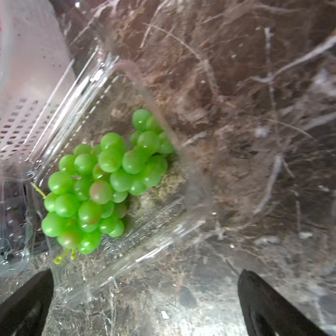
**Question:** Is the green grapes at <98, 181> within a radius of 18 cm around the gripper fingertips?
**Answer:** Yes.

